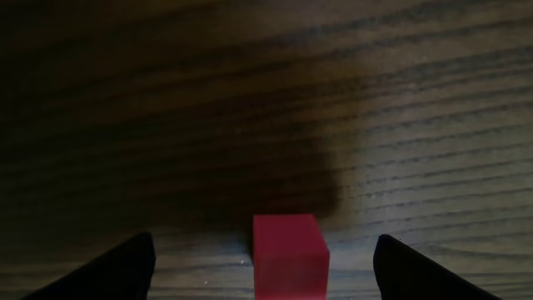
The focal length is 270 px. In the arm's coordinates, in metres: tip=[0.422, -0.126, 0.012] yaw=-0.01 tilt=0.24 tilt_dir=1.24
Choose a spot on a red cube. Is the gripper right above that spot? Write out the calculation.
Red cube: pixel (291, 253)
Going straight down, the gripper lands at: (261, 250)
Offset right in the image ≈ 0.009 m
Offset up in the image ≈ 0.004 m
Image right, in the arm's axes = (cos(yaw), sin(yaw)) = (cos(-0.01), sin(-0.01)) = (1.000, -0.010)
Image up, in the arm's axes = (-sin(yaw), cos(yaw)) = (0.010, 1.000)
Move = offset right · image right + offset up · image up = 0.009 · (1.000, -0.010) + 0.004 · (0.010, 1.000) = (0.009, 0.004) m
New position = tip + move = (0.422, -0.126) + (0.009, 0.004) = (0.431, -0.122) m
Distance to move = √(0.009² + 0.004²) = 0.010 m
Lined up (within 0.02 m)? 0.010 < 0.02, so yes
